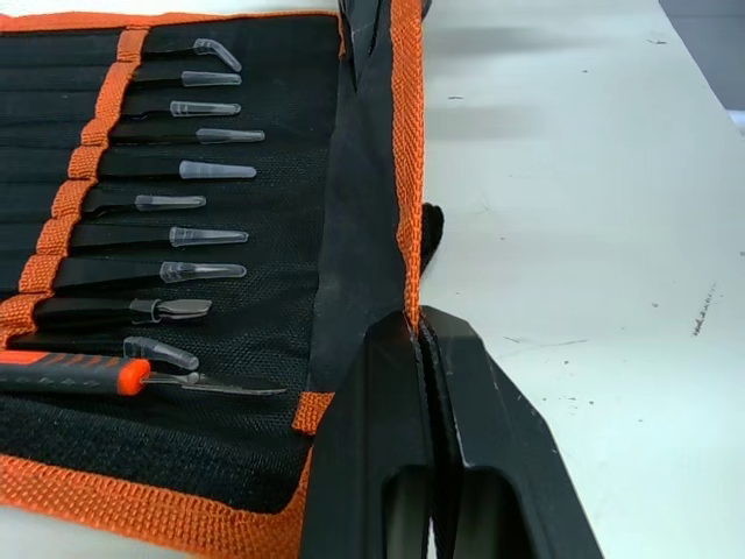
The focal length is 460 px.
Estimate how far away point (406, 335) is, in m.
0.079
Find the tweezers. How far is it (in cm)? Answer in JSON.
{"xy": [175, 205], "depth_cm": 14.7}
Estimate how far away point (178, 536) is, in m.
0.090
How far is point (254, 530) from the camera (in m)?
0.089
